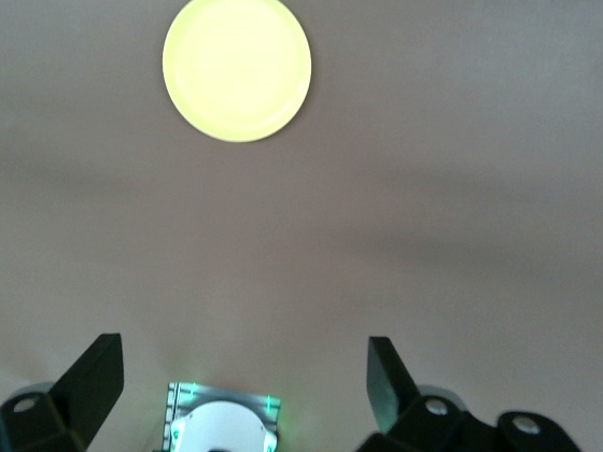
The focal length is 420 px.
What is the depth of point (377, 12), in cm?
50.6
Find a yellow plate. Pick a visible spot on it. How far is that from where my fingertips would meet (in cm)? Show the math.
Where the fingertips would meet: at (249, 347), depth ~ 16.4 cm
Yellow plate: at (237, 53), depth ~ 52.7 cm
Ahead = object depth - fingertip depth = 52.7 - 16.4 = 36.3 cm
Right of the fingertips ~ -4.0 cm
Down from the fingertips ~ -24.0 cm
Straight-line distance = sqrt(ahead**2 + right**2 + down**2) = sqrt(36.3**2 + (-4.0)**2 + (-24.0)**2) = 43.7 cm
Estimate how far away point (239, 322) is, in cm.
66.0
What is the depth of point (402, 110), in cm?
54.3
